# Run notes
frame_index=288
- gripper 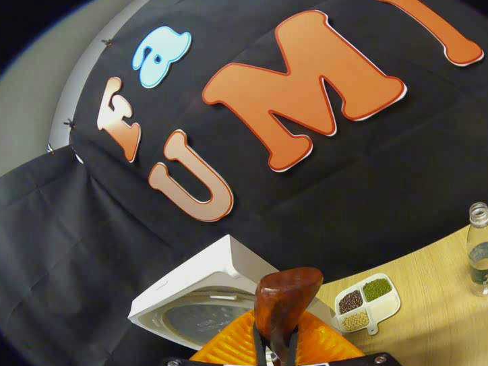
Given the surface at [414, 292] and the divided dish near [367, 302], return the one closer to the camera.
The surface at [414, 292]
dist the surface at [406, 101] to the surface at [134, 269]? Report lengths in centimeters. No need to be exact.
About 104 cm
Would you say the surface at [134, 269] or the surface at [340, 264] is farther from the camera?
The surface at [134, 269]
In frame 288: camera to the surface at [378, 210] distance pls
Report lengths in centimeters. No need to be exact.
About 43 cm
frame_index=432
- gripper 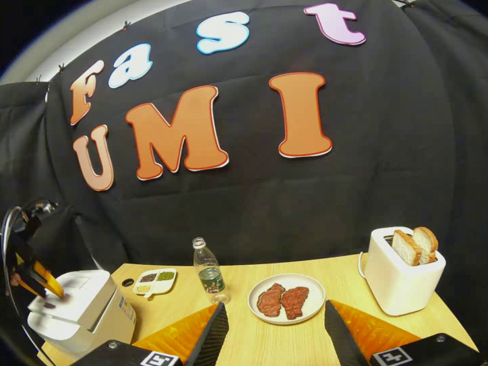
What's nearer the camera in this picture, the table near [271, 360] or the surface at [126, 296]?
The table near [271, 360]
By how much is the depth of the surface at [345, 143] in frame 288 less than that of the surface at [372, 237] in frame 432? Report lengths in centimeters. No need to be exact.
6 cm
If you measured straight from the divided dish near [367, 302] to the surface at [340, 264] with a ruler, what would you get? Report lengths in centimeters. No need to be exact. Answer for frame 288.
About 18 cm
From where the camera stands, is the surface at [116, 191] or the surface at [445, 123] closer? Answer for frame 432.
The surface at [445, 123]
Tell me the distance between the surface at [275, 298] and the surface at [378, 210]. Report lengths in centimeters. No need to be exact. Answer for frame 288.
About 46 cm
